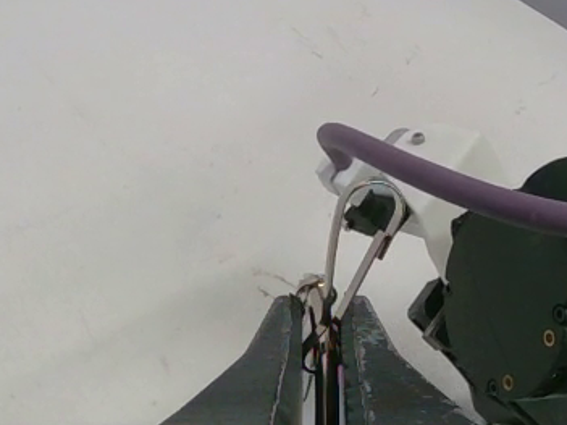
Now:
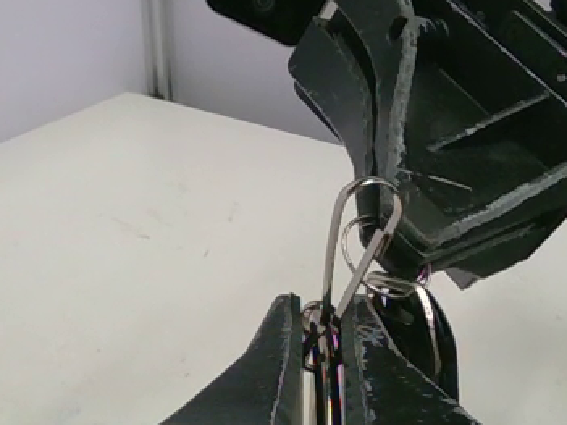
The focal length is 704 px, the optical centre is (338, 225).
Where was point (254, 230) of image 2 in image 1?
[429, 81]
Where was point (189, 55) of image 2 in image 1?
out of view
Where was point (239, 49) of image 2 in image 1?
out of view
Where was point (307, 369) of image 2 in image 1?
on the gripper
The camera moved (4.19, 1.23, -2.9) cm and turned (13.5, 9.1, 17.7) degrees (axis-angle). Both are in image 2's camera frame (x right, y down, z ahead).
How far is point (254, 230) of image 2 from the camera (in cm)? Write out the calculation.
Match in image 1: (429, 81)
Lens distortion: small
With the camera's turn undone = (429, 81) rotated by (-13.5, -9.1, -17.7) degrees = (296, 244)
Parallax in x = 296 - 254 = 42 px
Pixels from centre = 296 - 338 = -42 px
Depth = (focal length * move right - pixels from centre * move ahead) / parallax = (704 * 4.19 - (-42) * (-2.9)) / 42 = (2949.76 - 121.8) / 42 = 2827.96 / 42 = 67.3 cm
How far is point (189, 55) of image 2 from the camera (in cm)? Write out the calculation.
Match in image 1: out of view, so can't triangulate
Depth by eye ≈ 98.4 cm
